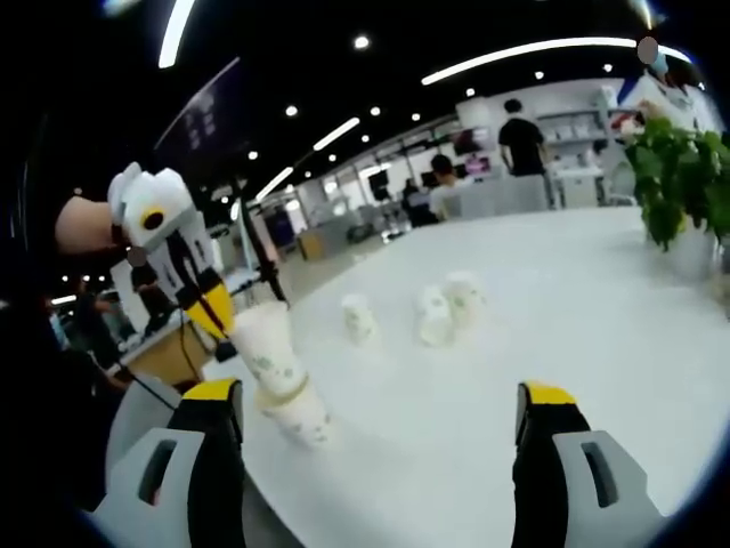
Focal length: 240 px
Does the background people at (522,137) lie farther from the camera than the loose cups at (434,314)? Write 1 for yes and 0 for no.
1

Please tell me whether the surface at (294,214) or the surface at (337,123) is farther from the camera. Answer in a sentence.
Comparing how far the surface at (294,214) and the surface at (337,123) are from the camera, the farther is the surface at (294,214).

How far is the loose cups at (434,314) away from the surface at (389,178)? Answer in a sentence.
The vector from the loose cups at (434,314) to the surface at (389,178) has a length of 5.20 metres.

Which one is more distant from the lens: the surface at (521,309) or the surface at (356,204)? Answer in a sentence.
Looking at the surface at (521,309) and the surface at (356,204), the one further back is the surface at (356,204).

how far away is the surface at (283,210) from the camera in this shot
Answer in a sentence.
In this image, the depth of the surface at (283,210) is roughly 4.90 metres.

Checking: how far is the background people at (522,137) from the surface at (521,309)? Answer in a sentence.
The distance of the background people at (522,137) from the surface at (521,309) is about 2.27 metres.

